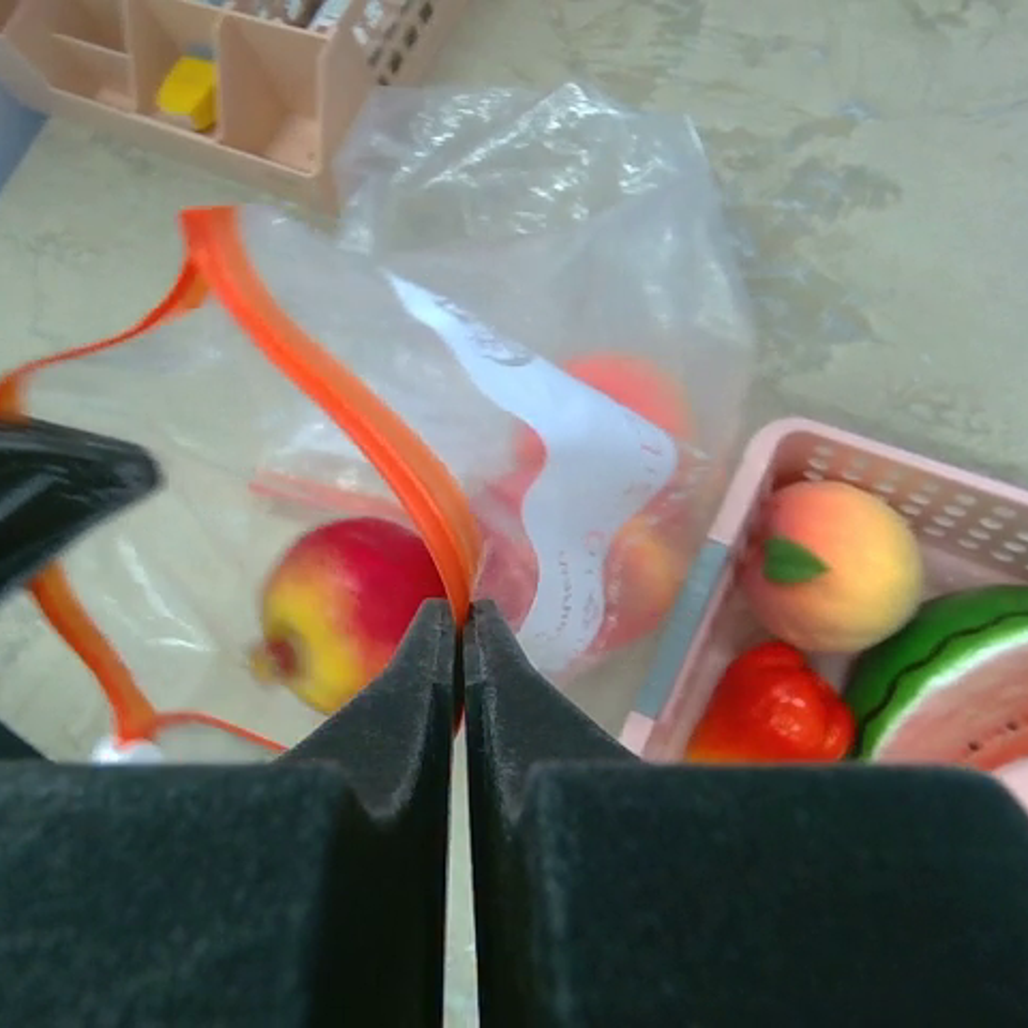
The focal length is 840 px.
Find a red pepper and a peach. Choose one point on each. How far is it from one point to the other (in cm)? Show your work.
Red pepper: at (774, 712), depth ≈ 35.8 cm
Peach: at (829, 577), depth ≈ 34.5 cm
Gap in the image plane ≈ 6.1 cm
Depth gap = 35.8 - 34.5 = 1.3 cm
Total distance = √(gap in the image plane² + depth gap²) = √(6.1² + 1.3²) = 6.2 cm
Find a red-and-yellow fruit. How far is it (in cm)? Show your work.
Pixel: (345, 594)
Opposite edges: (277, 682), (401, 527)
Apparent size = √((401 - 277)² + (682 - 527)²) = 198 px
Real size ≈ 6.9 cm
Distance from the camera = focal length × real size / apparent size = 840 × 6.9 / 198 = 29.3 cm
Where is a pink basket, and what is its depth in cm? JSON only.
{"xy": [981, 530], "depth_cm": 36.2}
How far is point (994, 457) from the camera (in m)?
0.41
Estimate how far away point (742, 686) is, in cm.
36.8
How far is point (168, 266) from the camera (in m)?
0.58
